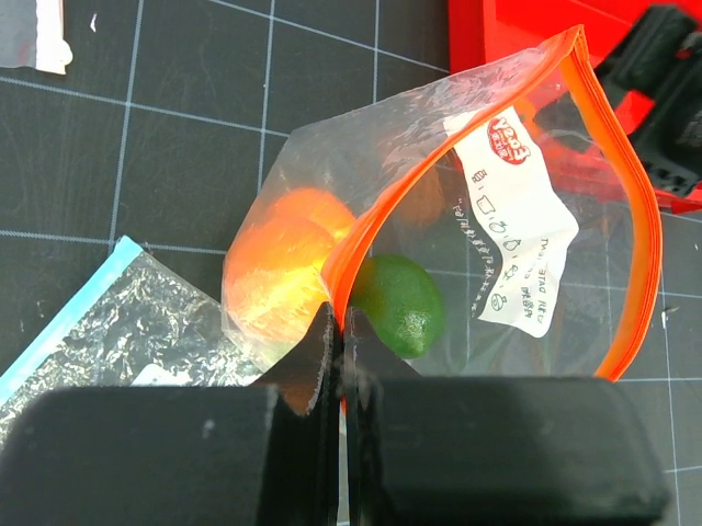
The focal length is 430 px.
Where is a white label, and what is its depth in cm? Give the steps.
Position in the image: (516, 203)
Edge pixels: (483, 228), (573, 215)
Span in pixels = sqrt((573 - 483)^2 + (228 - 215)^2) = 91 px
Actual span: about 3.9 cm
Depth = focal length * actual span / span in pixels = 430 * 3.9 / 91 = 18.4 cm
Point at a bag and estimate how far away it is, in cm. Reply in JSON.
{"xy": [534, 232], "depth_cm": 20.0}
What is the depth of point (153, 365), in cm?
30.8
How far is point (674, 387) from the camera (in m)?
0.536
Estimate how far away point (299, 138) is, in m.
0.362
